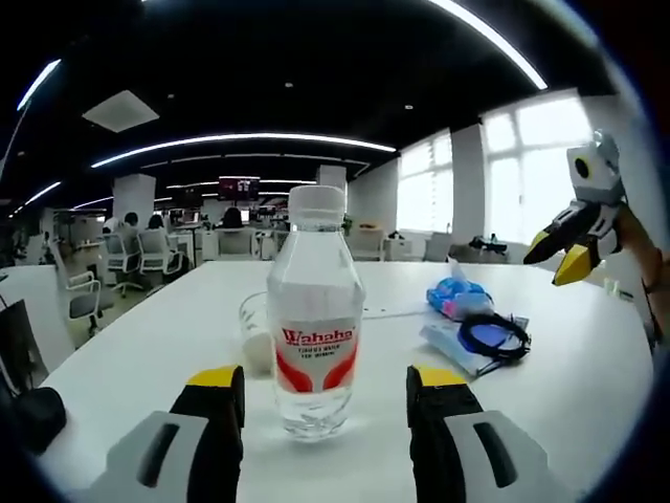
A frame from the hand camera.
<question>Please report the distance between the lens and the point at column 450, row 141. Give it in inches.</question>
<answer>Roughly 115.9 in.</answer>
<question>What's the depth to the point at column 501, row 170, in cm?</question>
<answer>Around 202.2 cm.</answer>
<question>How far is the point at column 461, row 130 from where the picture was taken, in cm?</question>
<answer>That's 261.8 cm.</answer>
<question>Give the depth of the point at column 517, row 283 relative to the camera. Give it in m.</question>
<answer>I'd estimate 0.666 m.</answer>
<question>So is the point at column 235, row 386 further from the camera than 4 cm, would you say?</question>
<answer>yes</answer>
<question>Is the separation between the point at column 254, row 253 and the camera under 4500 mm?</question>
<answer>yes</answer>
